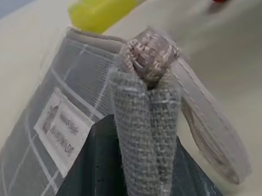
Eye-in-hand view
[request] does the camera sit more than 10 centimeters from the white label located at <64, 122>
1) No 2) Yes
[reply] 2
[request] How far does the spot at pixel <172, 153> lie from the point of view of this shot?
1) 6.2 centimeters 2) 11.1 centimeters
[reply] 1
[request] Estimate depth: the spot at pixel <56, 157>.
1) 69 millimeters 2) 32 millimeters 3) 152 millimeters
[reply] 3
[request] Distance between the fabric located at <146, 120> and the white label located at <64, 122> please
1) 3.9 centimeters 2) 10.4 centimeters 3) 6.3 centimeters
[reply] 2
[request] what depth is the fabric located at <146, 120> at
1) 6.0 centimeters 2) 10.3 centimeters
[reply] 1
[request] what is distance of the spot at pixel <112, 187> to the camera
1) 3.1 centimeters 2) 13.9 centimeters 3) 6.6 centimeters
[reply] 3
